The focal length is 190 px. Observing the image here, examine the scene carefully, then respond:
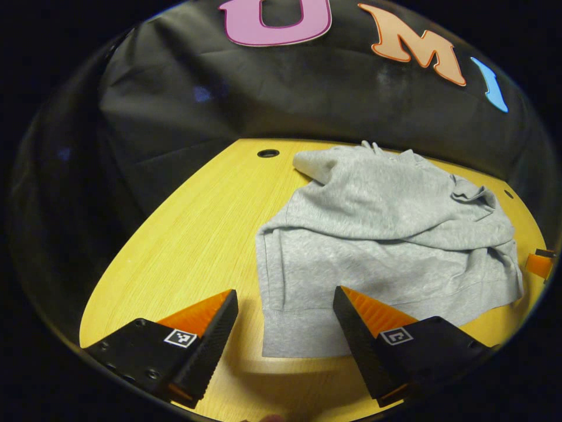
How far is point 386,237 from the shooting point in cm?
18.7

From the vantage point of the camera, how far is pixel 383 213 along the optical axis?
19.0cm

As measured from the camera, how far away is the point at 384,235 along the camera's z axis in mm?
187

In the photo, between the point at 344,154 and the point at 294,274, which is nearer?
the point at 294,274

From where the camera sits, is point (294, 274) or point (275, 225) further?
point (275, 225)

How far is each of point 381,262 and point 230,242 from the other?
17.7 cm

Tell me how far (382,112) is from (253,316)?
574 millimetres

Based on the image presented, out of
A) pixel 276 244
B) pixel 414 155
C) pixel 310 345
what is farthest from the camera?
pixel 414 155

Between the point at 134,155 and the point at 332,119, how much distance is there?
0.608 metres

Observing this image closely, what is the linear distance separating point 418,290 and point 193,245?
0.884 feet

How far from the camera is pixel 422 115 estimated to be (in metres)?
0.351

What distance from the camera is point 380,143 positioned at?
0.457 meters

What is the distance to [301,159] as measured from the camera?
0.988 ft

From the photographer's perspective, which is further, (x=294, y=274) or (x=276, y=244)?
(x=276, y=244)

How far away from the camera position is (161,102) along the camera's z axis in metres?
0.368

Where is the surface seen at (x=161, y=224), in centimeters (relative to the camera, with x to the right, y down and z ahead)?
(-18.9, 2.4, 25.4)

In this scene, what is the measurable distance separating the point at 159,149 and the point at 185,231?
404 mm

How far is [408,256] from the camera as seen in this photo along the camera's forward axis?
17.5 centimetres

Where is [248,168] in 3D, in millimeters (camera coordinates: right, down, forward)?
(-68, -101, 379)

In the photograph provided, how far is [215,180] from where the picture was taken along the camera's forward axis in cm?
34.9

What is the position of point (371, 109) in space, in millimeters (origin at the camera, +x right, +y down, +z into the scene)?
(243, -313, 396)

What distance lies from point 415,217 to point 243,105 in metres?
0.492

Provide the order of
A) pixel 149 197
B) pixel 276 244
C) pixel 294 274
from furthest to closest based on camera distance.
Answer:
1. pixel 149 197
2. pixel 276 244
3. pixel 294 274
